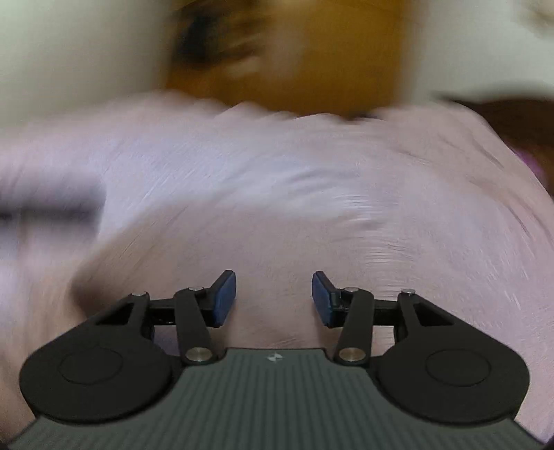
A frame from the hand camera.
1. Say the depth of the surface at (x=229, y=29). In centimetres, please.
approximately 291.7 centimetres
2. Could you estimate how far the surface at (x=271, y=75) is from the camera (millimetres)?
approximately 2824 millimetres
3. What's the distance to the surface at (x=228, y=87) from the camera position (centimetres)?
approximately 291.3 centimetres
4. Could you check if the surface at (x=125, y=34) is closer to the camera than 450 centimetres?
yep
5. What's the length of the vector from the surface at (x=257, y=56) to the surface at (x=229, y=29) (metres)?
approximately 0.890 metres
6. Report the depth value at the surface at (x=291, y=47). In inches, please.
approximately 104.6 inches
